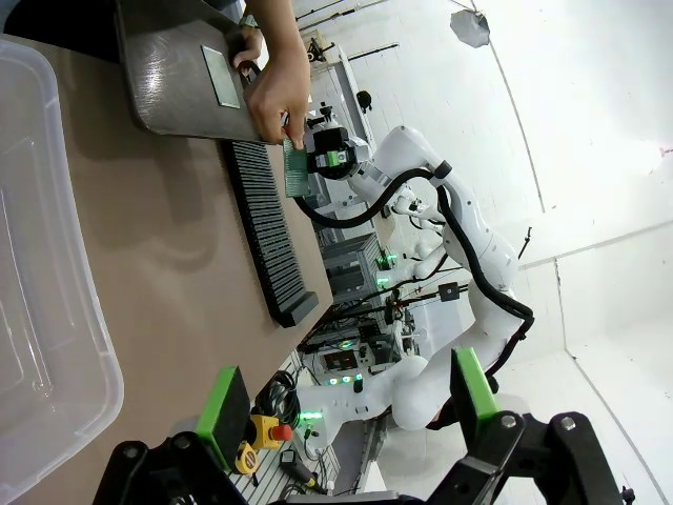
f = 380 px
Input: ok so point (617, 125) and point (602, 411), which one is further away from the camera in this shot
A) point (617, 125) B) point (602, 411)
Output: A
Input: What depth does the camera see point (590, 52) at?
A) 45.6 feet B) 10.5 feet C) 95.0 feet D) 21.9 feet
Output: B
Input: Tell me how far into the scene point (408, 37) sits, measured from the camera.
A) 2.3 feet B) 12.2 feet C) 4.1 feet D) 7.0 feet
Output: B
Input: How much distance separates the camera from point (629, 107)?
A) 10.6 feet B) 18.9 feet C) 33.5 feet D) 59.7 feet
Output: A
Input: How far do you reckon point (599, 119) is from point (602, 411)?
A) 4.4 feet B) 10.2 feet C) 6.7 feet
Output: B
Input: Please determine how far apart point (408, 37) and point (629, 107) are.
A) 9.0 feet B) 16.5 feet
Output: A
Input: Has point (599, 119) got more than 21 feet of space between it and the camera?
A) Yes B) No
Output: B
